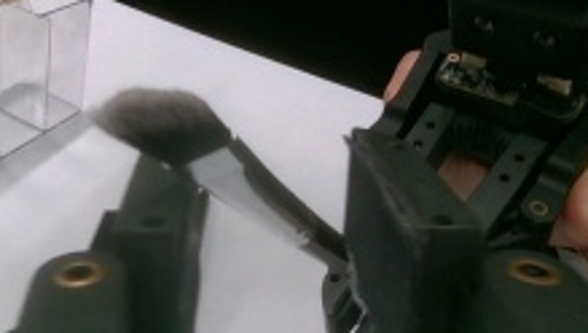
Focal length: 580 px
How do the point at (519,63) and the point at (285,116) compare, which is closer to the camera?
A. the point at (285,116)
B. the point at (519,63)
B
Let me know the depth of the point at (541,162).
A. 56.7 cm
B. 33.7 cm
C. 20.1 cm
C
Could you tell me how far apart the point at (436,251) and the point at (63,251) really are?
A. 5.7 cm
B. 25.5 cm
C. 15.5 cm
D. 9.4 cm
B
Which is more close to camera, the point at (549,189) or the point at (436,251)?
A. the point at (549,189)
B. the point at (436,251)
B
